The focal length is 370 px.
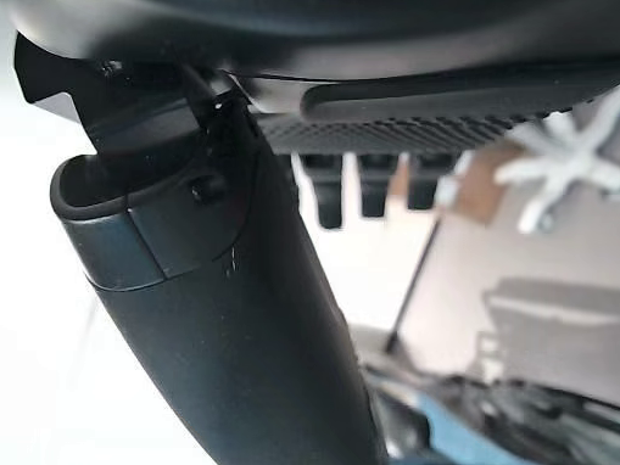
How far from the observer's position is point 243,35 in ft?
0.164

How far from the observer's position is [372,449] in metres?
0.091

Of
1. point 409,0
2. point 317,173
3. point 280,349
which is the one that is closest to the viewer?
point 409,0

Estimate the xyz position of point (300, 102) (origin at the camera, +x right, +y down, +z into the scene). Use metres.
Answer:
(-0.002, -0.023, 0.070)

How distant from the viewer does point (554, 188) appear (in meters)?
1.122

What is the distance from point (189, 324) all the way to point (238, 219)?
0.068ft

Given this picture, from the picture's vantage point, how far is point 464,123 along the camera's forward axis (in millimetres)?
75

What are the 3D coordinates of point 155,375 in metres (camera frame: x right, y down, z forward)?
(-0.030, 0.028, 0.071)

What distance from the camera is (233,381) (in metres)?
0.070

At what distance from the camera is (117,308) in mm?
66

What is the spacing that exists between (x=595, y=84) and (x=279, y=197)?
0.055 metres

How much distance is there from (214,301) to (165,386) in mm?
23

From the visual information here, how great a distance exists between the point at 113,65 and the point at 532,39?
0.061 meters

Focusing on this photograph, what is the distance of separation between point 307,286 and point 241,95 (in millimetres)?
37

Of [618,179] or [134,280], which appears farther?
[618,179]

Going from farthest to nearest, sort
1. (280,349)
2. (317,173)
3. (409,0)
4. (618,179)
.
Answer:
(618,179)
(317,173)
(280,349)
(409,0)

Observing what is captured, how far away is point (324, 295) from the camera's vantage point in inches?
3.10

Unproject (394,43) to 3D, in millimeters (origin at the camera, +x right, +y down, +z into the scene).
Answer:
(11, -25, 51)

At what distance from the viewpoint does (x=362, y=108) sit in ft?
0.223

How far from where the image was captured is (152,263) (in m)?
0.061

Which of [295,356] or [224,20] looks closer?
[224,20]

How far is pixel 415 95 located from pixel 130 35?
0.042 metres

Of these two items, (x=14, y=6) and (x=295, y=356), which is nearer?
(x=14, y=6)
